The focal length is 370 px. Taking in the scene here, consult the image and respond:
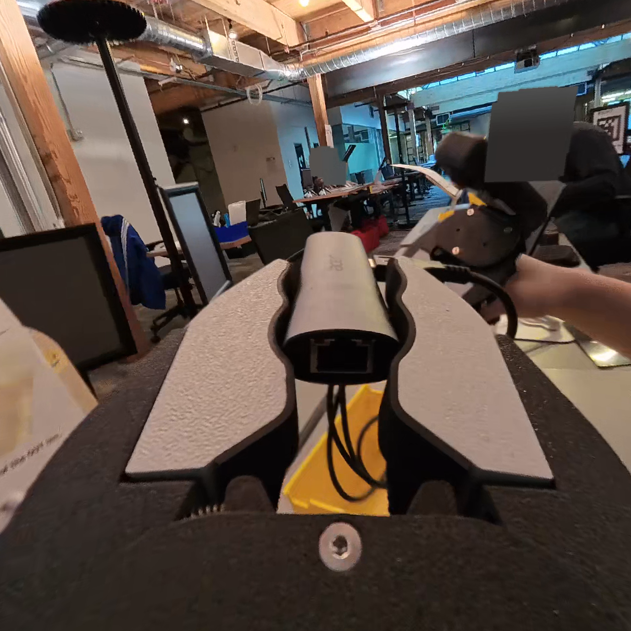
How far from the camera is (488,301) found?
27.6cm

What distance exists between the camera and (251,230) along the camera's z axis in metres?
1.37

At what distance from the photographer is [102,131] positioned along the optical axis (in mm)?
4773

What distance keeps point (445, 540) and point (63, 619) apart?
47 mm

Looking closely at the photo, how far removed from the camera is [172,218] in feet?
2.77

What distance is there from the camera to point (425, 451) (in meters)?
0.07

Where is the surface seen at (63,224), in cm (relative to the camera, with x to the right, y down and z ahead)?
(-168.4, -63.6, 262.8)

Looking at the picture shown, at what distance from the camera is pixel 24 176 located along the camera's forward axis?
3.87 metres

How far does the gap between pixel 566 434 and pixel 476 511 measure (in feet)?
0.07

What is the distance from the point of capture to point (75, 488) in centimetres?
6.5

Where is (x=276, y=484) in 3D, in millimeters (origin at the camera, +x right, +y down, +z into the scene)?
(-7, 34, 78)

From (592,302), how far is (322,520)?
0.35 m

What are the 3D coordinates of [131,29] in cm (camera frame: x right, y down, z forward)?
(-81.8, -130.8, 165.4)

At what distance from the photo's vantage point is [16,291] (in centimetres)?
77.0

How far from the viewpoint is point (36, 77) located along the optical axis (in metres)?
2.40

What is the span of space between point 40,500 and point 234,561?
0.113 feet
